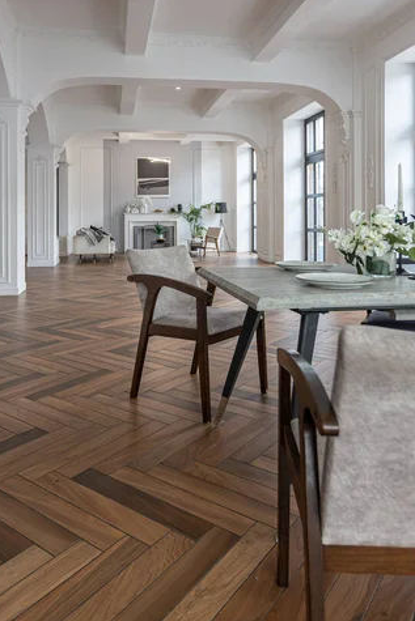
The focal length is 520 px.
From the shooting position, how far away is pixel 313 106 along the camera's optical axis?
26.9ft

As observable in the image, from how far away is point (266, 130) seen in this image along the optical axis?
9.99 m

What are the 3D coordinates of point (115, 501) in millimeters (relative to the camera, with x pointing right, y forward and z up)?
(-268, 1547, -556)

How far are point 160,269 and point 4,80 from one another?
3.90 metres

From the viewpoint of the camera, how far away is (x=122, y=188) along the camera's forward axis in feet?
44.6

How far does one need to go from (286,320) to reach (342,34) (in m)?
3.84

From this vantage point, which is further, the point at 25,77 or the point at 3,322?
the point at 25,77

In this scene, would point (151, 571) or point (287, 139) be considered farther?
point (287, 139)

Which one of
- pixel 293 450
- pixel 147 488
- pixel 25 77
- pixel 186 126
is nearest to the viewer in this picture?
pixel 293 450

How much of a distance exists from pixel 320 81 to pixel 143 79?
2.20m

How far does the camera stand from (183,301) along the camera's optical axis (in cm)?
264

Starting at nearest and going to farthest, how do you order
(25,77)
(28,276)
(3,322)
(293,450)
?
(293,450) → (3,322) → (25,77) → (28,276)

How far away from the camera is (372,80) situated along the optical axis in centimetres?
605

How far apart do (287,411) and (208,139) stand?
12893 mm

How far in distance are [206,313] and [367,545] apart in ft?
4.64

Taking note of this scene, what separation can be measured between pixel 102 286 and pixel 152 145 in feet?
26.2

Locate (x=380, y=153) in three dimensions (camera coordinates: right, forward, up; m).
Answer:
(1.99, 5.97, 1.81)

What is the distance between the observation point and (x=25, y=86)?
582cm

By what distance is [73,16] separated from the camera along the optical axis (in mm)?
5317

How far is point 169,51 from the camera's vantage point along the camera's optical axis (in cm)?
606

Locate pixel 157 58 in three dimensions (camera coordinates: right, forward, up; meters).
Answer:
(-0.59, 6.04, 3.01)

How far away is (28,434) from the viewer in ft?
6.61

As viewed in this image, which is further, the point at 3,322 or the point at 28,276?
the point at 28,276
